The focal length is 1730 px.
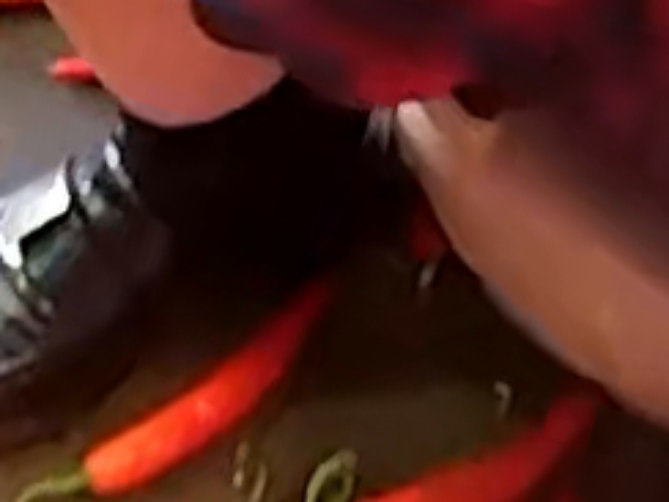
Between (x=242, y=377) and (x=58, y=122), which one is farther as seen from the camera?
(x=58, y=122)

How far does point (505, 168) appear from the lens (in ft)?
2.004

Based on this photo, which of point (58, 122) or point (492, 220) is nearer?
point (492, 220)

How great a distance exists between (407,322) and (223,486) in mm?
104

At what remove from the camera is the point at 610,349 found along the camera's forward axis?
0.618 meters

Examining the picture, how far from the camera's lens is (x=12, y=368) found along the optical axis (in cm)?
65.0

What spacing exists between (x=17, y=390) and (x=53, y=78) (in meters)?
0.170

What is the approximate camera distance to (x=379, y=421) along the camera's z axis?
0.691m

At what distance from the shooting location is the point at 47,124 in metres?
0.760

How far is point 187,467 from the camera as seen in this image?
67.0cm

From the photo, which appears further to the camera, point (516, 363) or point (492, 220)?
point (516, 363)

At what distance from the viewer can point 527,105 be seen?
22.93 inches

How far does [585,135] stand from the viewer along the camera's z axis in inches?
22.39

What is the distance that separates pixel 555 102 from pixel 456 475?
5.94 inches

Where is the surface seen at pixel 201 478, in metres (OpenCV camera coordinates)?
(-0.052, 0.088, 0.670)

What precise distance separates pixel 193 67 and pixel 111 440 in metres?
0.177

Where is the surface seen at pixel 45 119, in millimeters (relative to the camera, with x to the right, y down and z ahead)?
(-129, -59, 763)

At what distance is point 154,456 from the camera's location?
665mm

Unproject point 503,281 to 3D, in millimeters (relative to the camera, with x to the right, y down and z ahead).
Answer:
(64, 11, 660)

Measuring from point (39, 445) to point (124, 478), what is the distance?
37 mm

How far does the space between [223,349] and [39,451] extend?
0.083 meters
